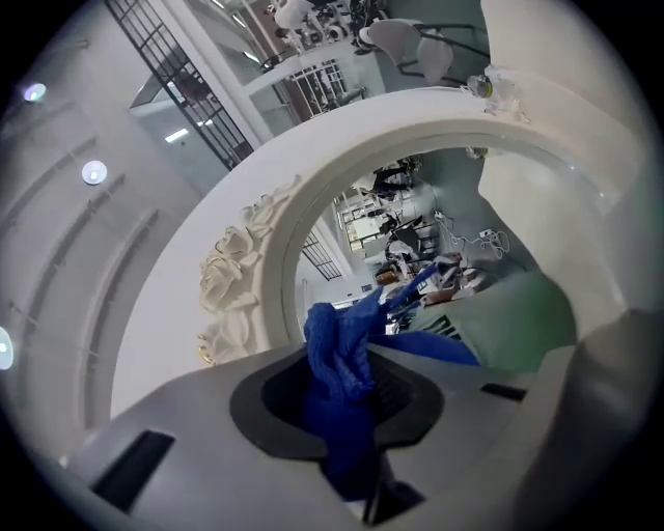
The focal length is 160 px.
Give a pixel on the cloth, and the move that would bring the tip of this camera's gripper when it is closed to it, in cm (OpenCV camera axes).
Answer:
[339,372], offset (-0.3, 0.9, -2.9)

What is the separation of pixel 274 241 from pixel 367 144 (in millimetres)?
226

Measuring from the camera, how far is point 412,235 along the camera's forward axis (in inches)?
120.78

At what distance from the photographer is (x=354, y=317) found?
97 millimetres

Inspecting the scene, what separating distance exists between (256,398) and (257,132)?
3589 millimetres

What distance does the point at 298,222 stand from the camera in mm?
197

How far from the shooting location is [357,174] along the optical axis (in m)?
0.255

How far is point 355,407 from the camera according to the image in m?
0.071

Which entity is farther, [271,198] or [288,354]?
[271,198]

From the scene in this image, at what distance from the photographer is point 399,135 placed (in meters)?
0.223

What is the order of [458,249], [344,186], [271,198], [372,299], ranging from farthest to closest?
[458,249], [344,186], [271,198], [372,299]

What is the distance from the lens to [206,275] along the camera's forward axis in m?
0.128

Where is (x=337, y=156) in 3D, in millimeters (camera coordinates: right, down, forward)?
(10, -172, 218)

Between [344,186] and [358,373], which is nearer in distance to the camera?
[358,373]

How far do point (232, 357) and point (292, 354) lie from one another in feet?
0.141

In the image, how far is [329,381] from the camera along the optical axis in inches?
3.06

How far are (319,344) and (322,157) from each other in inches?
10.40

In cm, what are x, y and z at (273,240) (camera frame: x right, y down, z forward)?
(-6.2, -2.7, 16.3)
